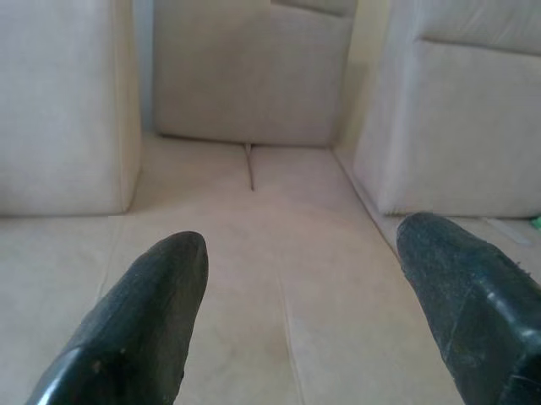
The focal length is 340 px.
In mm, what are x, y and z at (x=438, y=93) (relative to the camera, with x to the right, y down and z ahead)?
(386, -264, 784)

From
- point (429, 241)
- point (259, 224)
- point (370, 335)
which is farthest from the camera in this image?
point (259, 224)

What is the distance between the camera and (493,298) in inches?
2.45

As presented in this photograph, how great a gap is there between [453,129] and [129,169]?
74.6cm

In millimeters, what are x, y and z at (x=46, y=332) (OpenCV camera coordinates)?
(-315, 175, 478)

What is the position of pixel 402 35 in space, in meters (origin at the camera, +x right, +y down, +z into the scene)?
(0.302, -0.396, 0.779)

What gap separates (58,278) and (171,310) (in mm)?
588

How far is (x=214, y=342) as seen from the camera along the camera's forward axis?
19.86 inches

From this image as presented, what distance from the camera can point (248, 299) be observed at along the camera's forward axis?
58.3cm

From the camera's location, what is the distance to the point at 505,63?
81.3 cm

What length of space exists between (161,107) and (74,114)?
38.7cm

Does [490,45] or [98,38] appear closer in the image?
[98,38]

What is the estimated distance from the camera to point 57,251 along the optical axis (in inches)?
23.60

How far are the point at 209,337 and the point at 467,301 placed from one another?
0.492m

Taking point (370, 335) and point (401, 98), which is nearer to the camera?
point (370, 335)

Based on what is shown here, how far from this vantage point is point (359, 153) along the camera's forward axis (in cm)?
95.8

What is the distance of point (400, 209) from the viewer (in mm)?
858

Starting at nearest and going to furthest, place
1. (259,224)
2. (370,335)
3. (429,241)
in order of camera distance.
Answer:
(429,241), (370,335), (259,224)

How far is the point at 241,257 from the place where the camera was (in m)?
0.664

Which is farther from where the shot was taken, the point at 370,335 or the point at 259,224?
the point at 259,224

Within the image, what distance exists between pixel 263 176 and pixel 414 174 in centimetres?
38.4

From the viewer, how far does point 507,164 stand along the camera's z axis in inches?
34.05

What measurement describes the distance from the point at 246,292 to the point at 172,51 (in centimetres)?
69.1
